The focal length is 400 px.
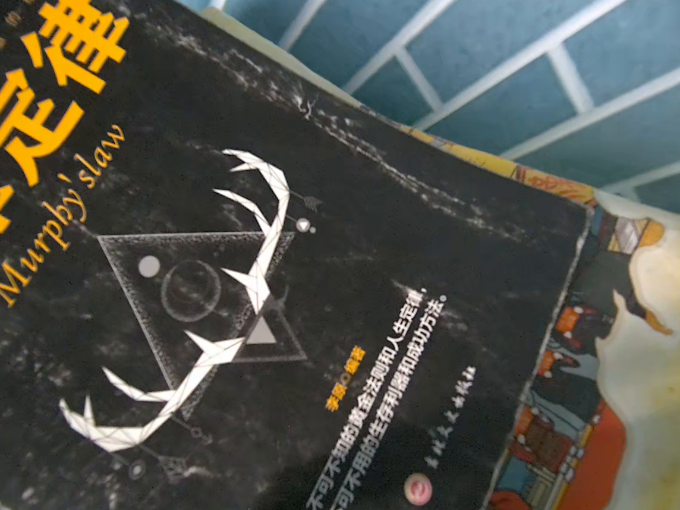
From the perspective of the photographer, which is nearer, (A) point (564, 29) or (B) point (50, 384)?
(B) point (50, 384)

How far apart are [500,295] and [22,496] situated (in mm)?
126

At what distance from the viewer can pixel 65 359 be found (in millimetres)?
106

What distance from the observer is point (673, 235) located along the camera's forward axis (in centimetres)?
12.3

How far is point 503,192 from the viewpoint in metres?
0.119

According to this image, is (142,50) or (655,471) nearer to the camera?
(655,471)

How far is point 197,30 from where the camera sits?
13.7 centimetres

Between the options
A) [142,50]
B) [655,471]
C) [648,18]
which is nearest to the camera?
[655,471]

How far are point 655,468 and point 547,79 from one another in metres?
0.167

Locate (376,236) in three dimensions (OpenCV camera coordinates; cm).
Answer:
(1.1, -0.4, 11.7)

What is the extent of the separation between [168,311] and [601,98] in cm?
20.8

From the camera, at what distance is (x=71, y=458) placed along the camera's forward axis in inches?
3.69

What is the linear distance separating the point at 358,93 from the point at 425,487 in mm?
220

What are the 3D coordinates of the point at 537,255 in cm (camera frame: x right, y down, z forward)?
(5.4, 0.1, 10.9)

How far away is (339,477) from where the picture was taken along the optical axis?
87 mm

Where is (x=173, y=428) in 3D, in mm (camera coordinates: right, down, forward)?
(-40, 40, 95)

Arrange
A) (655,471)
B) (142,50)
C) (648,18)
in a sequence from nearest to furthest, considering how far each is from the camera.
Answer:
(655,471)
(142,50)
(648,18)

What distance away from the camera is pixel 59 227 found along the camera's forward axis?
0.390 feet

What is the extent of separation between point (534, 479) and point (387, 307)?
5.8 cm

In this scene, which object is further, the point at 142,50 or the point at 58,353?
the point at 142,50

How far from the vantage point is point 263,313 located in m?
0.108

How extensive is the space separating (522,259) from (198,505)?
9.9 centimetres

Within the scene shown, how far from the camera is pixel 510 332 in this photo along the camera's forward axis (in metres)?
0.100
